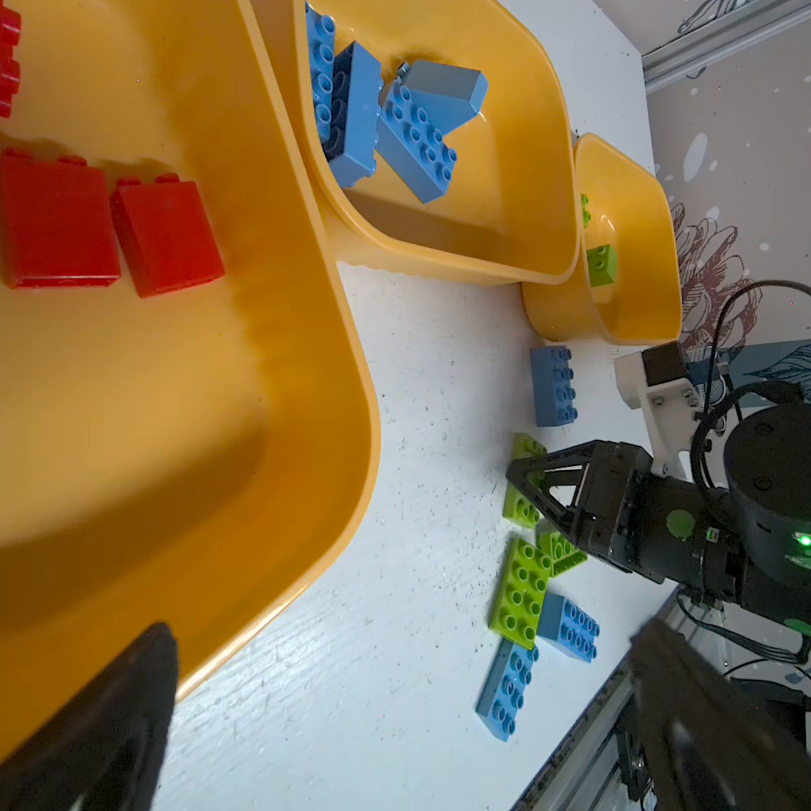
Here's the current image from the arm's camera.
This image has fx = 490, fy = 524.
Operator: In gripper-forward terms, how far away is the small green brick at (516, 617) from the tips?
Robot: 17.4 centimeters
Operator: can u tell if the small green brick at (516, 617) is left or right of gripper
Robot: right
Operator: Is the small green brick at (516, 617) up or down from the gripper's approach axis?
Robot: down
